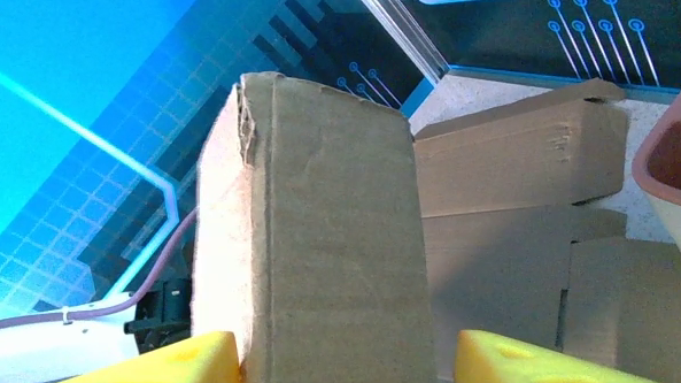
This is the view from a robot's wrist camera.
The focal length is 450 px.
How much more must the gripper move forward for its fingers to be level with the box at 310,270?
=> Approximately 1.2 centimeters.
